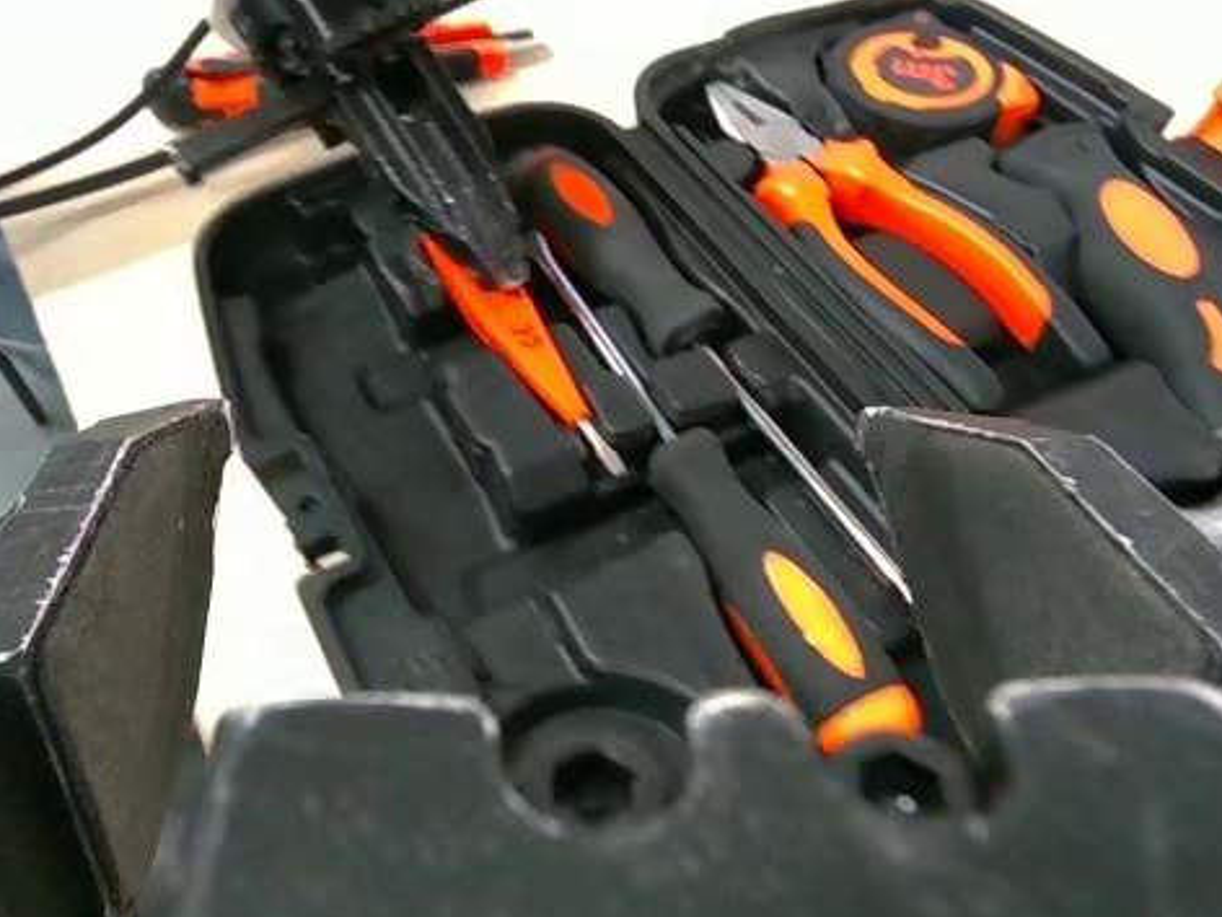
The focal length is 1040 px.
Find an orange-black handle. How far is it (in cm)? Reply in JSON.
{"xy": [798, 630], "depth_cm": 21.6}
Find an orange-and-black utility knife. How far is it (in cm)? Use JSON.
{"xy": [816, 187], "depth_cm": 30.0}
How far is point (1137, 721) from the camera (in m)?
0.053
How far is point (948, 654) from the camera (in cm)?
8.8
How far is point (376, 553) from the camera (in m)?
0.235
